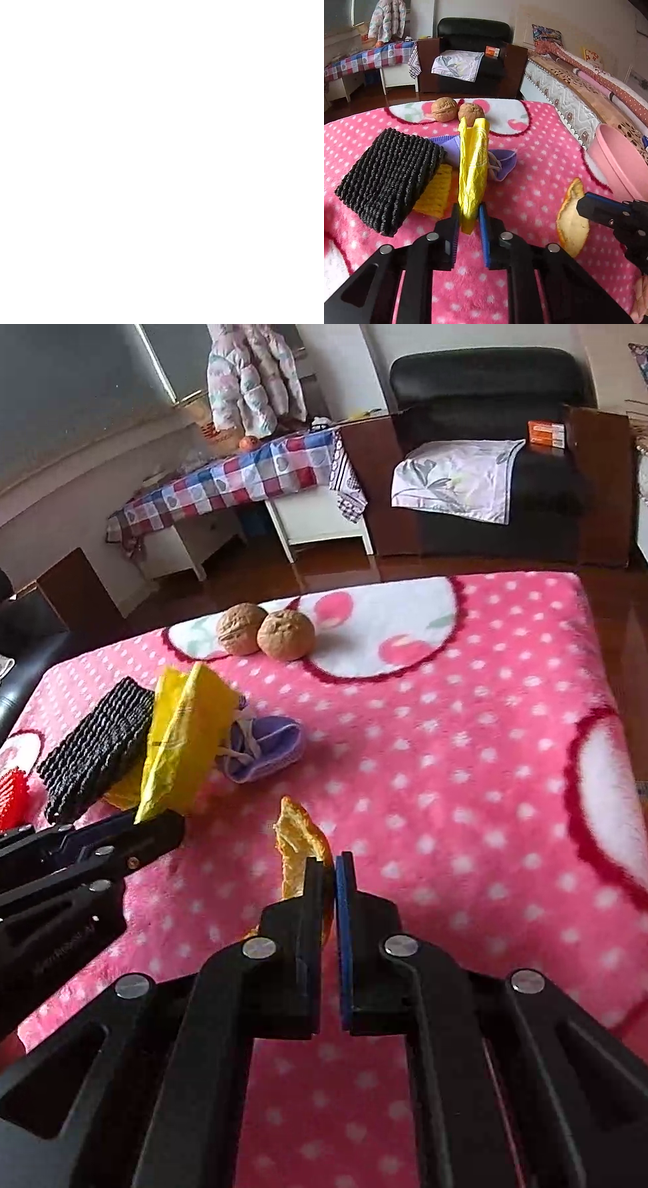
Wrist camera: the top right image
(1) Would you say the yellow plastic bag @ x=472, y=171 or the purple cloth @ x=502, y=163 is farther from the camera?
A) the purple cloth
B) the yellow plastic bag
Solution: A
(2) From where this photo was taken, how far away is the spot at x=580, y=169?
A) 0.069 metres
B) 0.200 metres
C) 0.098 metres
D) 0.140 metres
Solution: B
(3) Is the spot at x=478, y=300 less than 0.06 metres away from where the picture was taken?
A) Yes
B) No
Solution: B
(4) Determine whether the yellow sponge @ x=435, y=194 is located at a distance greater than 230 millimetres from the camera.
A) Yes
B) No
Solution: B
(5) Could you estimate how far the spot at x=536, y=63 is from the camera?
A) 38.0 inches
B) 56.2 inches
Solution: A
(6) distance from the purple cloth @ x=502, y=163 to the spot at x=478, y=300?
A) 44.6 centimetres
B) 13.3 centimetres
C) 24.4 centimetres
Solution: B
